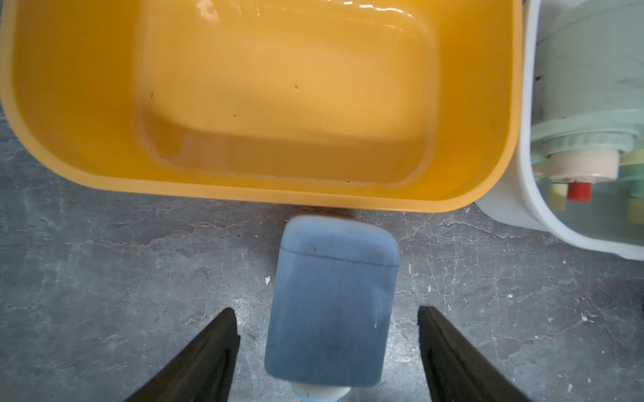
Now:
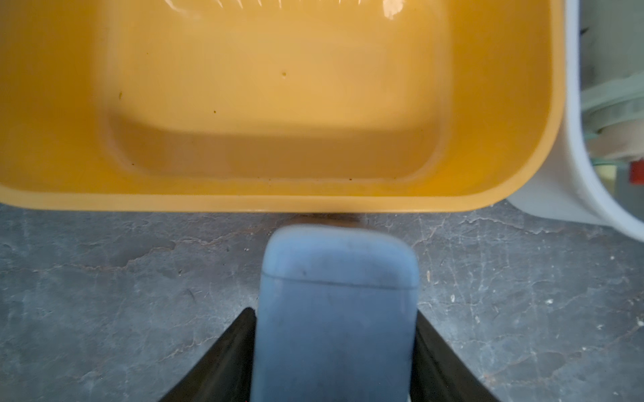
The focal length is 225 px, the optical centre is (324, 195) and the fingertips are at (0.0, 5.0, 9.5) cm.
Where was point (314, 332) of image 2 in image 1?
[318, 294]
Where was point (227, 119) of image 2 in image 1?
[245, 122]
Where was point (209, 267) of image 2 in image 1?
[222, 250]
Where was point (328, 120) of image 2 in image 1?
[333, 129]
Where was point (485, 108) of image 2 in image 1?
[463, 129]
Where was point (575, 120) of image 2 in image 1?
[526, 146]
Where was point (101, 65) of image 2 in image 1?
[137, 68]
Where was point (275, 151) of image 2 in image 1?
[285, 153]
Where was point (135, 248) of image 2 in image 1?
[158, 229]
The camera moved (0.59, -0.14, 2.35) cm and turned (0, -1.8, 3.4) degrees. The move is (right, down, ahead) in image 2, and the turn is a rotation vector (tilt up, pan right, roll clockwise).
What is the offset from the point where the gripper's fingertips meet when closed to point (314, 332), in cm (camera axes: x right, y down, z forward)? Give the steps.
Match in image 1: (318, 294)
Lens distortion: small
Without the rotation = (318, 294) rotated by (0, 1.8, -3.4) degrees = (331, 294)
Parallax in y = 294 - 332 = -38 px
Pixels from centre = 294 - 195 = 99 px
Depth = (focal length · move down - pixels from centre · move ahead) / parallax = (225 · (-0.14) - 99 · 2.35) / (-38) = (-31.5 - 232.65) / (-38) = -264.15 / (-38) = 7.0 cm
Right of the camera ≈ -0.3 cm
Down from the camera ≈ 4.0 cm
Offset = (right, down, depth) - fingertips = (-0.3, 4.0, 7.0) - (0.0, 5.0, 9.5) = (-0.3, -1.0, -2.5) cm
Between the fingers? no
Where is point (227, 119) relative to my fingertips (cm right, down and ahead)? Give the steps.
Match in image 1: (245, 122)
Lens distortion: small
Without the rotation = (245, 122) rotated by (0, 1.8, -3.4) degrees = (249, 127)
Parallax in x = 249 - 227 = 22 px
Pixels from centre = 249 - 324 = -75 px
Depth = (focal length · move right - pixels from centre · move ahead) / parallax = (225 · 0.59 - (-75) · 2.35) / 22 = (132.75 - (-176.25)) / 22 = 309 / 22 = 14.0 cm
Right of the camera ≈ -6.1 cm
Down from the camera ≈ -4.4 cm
Offset = (right, down, depth) - fingertips = (-6.1, -4.4, 14.0) - (0.0, 5.0, 9.5) = (-6.1, -9.4, 4.5) cm
Between the fingers? no
